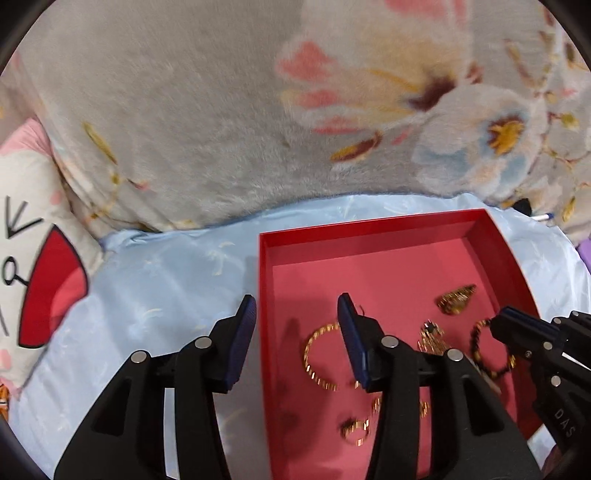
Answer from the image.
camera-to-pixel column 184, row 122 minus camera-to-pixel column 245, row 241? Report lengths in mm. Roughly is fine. about -81 mm
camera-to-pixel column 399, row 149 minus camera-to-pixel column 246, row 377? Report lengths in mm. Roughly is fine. about 48 mm
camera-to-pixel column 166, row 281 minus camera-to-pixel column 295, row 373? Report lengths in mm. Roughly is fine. about 65 mm
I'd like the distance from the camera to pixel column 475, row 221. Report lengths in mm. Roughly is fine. about 196 mm
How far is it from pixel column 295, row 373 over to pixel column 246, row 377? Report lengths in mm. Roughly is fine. about 42 mm
